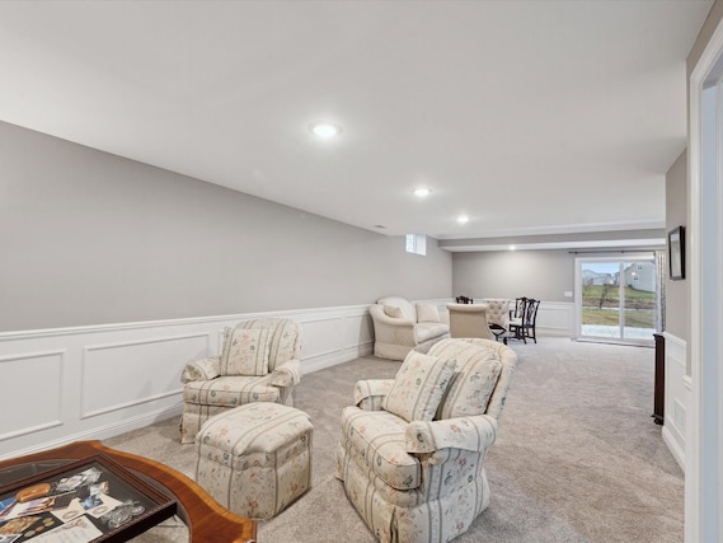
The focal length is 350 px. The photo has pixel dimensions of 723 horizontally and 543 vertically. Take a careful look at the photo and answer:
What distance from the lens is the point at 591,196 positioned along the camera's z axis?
4.21 m

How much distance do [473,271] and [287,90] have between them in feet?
29.2

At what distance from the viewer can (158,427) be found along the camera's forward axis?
307 cm

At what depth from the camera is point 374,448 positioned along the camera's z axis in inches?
70.8

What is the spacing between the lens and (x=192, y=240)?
3.54 meters

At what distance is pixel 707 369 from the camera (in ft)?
4.57

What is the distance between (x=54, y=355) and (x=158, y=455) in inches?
42.8

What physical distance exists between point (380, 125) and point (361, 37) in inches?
33.8

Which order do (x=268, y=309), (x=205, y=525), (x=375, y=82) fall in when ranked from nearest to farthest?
(x=205, y=525) → (x=375, y=82) → (x=268, y=309)

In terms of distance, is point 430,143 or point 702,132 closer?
point 702,132

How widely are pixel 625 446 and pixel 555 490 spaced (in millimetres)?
1110

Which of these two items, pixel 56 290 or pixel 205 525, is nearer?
pixel 205 525

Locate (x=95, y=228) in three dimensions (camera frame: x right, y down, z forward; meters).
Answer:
(-2.19, -0.36, 2.83)

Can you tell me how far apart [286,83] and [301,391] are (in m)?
3.37

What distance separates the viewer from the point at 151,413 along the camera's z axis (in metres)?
3.15

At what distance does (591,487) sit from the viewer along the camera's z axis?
7.54 feet

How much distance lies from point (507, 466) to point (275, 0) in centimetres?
309

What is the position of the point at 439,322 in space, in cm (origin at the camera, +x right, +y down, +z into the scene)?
(164, 108, 737)

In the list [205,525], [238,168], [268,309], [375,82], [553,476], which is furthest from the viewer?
[268,309]

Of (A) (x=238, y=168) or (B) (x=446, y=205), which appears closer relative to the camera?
(A) (x=238, y=168)

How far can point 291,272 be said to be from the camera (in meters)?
4.79

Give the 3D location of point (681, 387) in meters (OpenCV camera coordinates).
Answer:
(2.48, 0.90, 2.71)

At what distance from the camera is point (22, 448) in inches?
94.6
